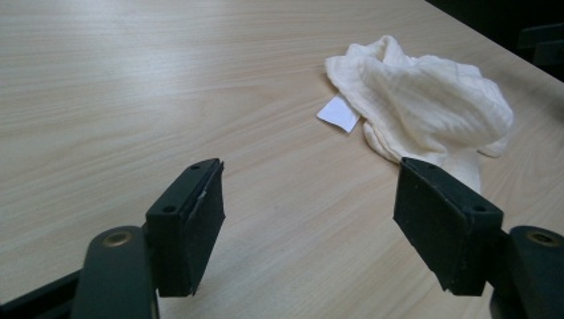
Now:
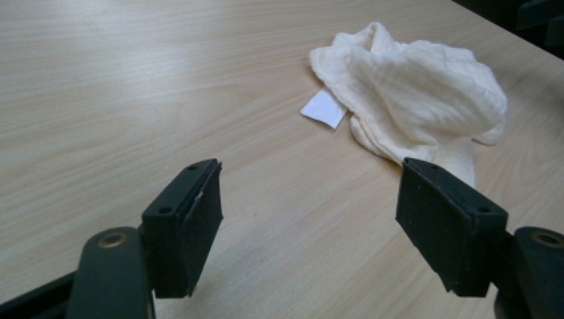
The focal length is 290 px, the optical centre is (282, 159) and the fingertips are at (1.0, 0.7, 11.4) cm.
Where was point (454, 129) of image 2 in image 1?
[463, 139]
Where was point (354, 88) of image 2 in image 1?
[367, 96]
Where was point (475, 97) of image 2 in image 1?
[484, 109]
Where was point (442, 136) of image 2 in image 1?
[451, 145]
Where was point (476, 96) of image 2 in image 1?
[486, 108]
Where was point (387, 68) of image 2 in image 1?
[401, 78]
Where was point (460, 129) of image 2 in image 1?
[469, 139]
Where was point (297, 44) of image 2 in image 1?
[312, 52]
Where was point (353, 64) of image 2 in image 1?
[366, 73]
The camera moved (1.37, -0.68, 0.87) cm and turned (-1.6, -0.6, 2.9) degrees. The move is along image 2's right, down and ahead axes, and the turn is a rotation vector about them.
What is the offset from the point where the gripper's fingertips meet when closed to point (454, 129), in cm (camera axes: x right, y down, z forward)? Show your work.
Match in image 1: (463, 139)
Lens distortion: small
With the camera's turn undone = (463, 139) rotated by (1.6, 0.6, -2.9) degrees = (466, 121)
Parallax in x = 466 − 454 = 12 px
Pixels from centre = 466 − 282 = 184 px
Depth = (focal length × move right − pixels from centre × move ahead) / parallax = (290 × 1.37 − 184 × 0.87) / 12 = (397.3 − 160.08) / 12 = 237.22 / 12 = 19.8 cm
Right of the camera ≈ 11.9 cm
Down from the camera ≈ -2.1 cm
From the fingertips = (right, down, depth) − fingertips = (11.9, -2.1, 19.8) − (1.0, 0.7, 11.4) = (10.9, -2.8, 8.4) cm
Would the fingertips close on that exact spot? no
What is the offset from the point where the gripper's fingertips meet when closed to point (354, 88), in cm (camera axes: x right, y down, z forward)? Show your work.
Match in image 1: (367, 96)
Lens distortion: small
With the camera's turn undone = (367, 96) rotated by (1.6, 0.6, -2.9) degrees = (367, 83)
Parallax in x = 367 − 354 = 13 px
Pixels from centre = 367 − 282 = 85 px
Depth = (focal length × move right − pixels from centre × move ahead) / parallax = (290 × 1.37 − 85 × 0.87) / 13 = (397.3 − 73.95) / 13 = 323.35 / 13 = 24.9 cm
Right of the camera = (x − centre x) × depth / focal length = (354 − 282) × 24.9 / 290 = 6.2 cm
Down from the camera = (y − centre y) × depth / focal length = (88 − 159) × 24.9 / 290 = -6.1 cm
From the fingertips = (right, down, depth) − fingertips = (6.2, -6.1, 24.9) − (1.0, 0.7, 11.4) = (5.2, -6.8, 13.5) cm
Would the fingertips close on that exact spot? no
